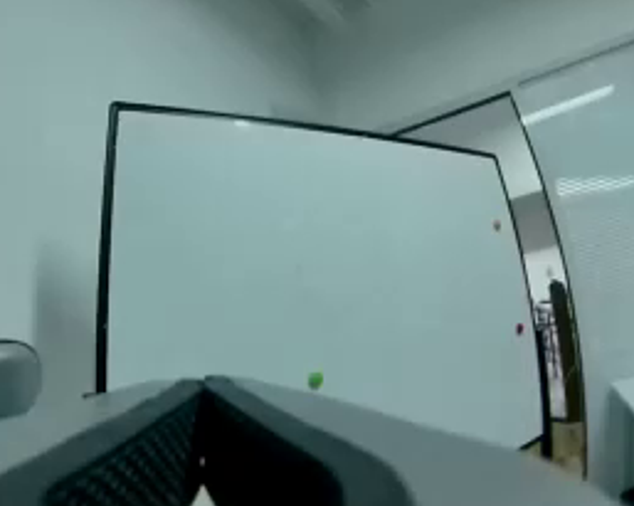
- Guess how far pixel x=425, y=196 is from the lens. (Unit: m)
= 1.025
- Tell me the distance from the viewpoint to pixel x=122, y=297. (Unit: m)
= 0.585
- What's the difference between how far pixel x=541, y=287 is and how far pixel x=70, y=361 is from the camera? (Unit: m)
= 1.195
